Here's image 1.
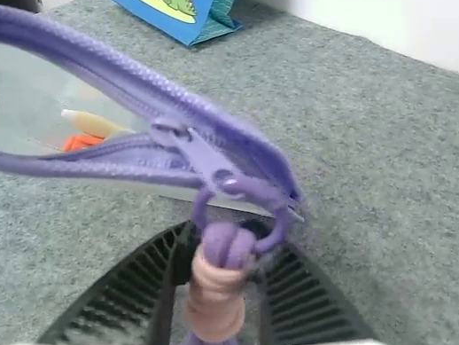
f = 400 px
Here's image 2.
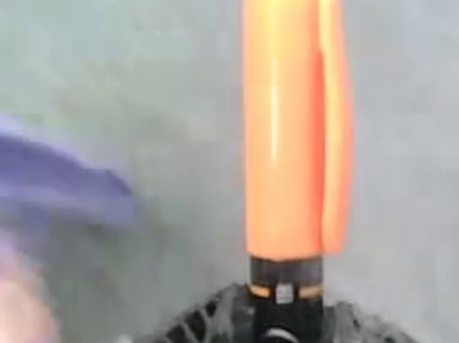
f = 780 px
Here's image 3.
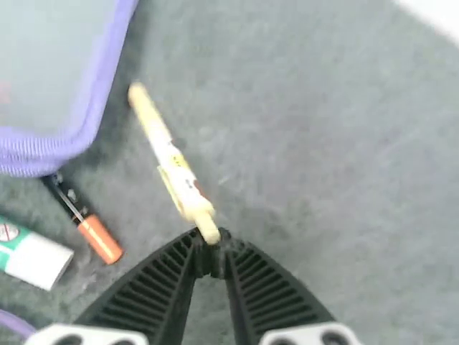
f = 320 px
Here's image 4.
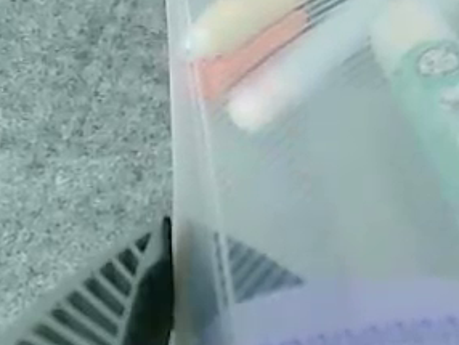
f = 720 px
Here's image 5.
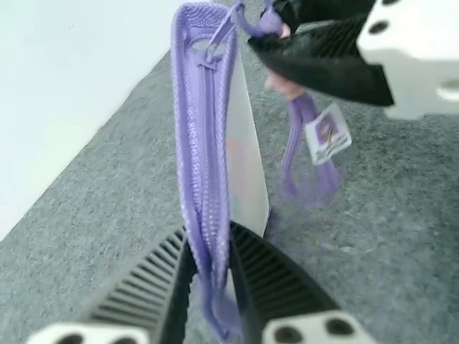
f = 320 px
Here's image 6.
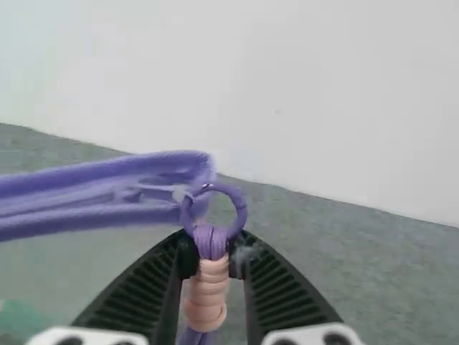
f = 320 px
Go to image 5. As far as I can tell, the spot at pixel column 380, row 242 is 0.267 m from the camera.
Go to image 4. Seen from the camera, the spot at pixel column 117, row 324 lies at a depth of 0.102 m.
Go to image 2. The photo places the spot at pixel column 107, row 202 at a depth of 0.355 m.
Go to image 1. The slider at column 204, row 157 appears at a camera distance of 0.111 m.
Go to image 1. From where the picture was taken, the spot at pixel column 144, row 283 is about 0.099 m away.
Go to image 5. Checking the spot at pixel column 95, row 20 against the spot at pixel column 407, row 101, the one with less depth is the spot at pixel column 407, row 101.
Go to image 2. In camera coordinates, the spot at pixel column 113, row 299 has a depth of 0.327 m.
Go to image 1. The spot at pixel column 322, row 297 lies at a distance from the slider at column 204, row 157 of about 0.047 m.
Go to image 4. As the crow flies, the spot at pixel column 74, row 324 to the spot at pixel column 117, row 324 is 0.006 m.
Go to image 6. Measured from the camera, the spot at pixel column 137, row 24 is 0.445 m away.
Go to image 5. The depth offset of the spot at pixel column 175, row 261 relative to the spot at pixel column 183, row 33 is -0.041 m.
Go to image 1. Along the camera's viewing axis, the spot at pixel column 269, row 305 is 0.097 m out.
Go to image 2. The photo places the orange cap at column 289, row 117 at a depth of 0.114 m.
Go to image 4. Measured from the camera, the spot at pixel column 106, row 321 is 0.103 m away.
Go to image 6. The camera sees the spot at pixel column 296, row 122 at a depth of 0.500 m.
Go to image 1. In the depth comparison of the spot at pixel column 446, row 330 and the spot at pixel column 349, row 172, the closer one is the spot at pixel column 446, row 330.
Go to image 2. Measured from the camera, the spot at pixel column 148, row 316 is 0.322 m away.
